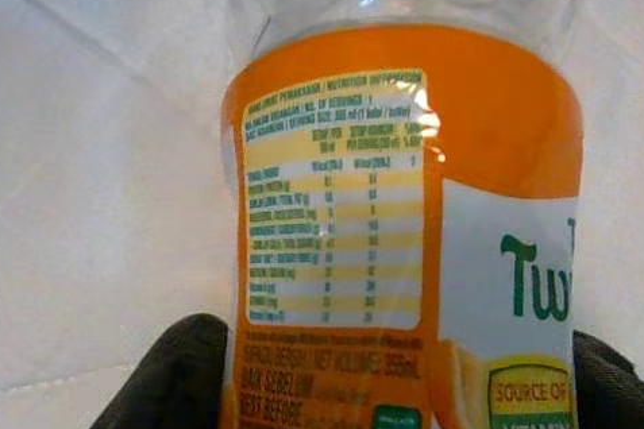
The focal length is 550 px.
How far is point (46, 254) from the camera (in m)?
0.11
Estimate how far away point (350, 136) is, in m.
0.07
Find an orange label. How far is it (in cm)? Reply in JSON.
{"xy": [355, 405], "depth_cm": 6.2}
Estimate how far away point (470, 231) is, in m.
0.06
